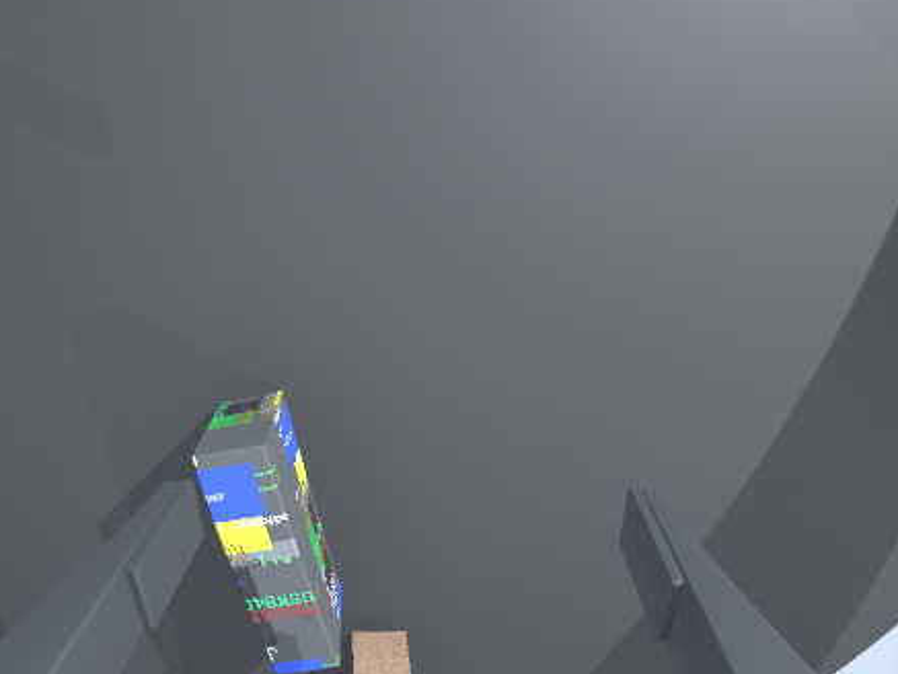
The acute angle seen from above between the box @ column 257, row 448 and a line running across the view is 80 deg.
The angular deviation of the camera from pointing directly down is 16 deg.
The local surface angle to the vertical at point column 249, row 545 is 90 deg.
